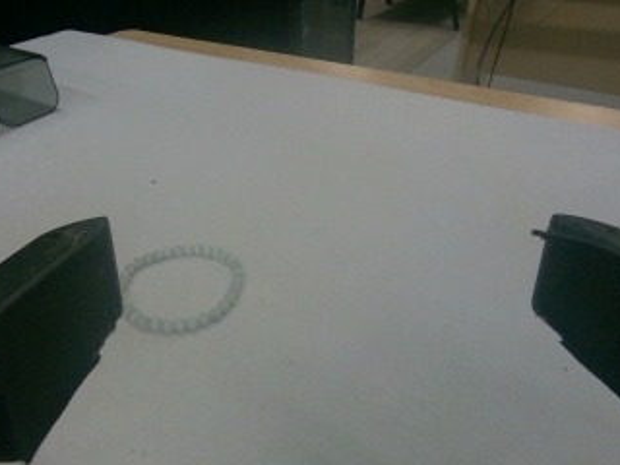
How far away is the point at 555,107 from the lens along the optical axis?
429mm

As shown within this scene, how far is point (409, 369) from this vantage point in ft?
0.585

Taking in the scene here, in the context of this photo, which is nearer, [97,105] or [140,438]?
[140,438]

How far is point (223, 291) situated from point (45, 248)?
146 millimetres

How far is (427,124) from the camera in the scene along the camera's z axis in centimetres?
35.6

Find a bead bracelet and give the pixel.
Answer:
(181, 289)

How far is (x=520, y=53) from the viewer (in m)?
1.345

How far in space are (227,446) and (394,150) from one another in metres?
0.241

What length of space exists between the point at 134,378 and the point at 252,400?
52mm

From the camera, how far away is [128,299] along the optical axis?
20.9cm

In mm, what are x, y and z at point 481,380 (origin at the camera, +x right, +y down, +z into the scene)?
(70, 60, 173)

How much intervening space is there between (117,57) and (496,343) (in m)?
0.532

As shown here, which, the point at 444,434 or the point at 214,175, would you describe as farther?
the point at 214,175

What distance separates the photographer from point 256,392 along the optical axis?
17.1cm

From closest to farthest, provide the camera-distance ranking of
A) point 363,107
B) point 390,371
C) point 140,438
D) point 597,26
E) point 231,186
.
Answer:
point 140,438 < point 390,371 < point 231,186 < point 363,107 < point 597,26

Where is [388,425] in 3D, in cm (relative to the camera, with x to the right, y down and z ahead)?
(2.9, 7.3, 16.0)

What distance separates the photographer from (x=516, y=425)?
0.159 m

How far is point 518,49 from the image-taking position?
4.402ft
